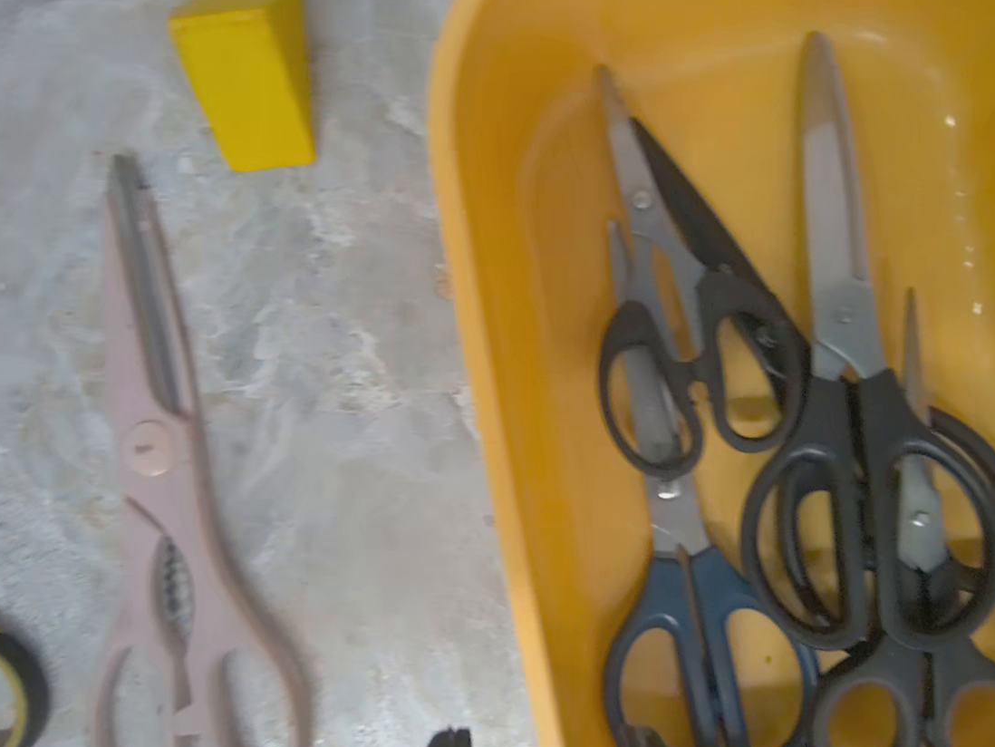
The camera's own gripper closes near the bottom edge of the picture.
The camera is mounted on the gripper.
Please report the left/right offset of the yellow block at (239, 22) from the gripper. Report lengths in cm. 9.2 cm left
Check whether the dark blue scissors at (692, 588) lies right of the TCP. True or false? True
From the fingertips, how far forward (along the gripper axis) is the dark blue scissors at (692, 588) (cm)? 8.6 cm
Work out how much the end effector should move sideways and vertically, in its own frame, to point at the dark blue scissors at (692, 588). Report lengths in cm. 4.5 cm right and 5.1 cm down
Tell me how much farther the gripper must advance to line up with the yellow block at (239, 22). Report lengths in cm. 14.1 cm
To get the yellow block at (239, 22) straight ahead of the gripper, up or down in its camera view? Up
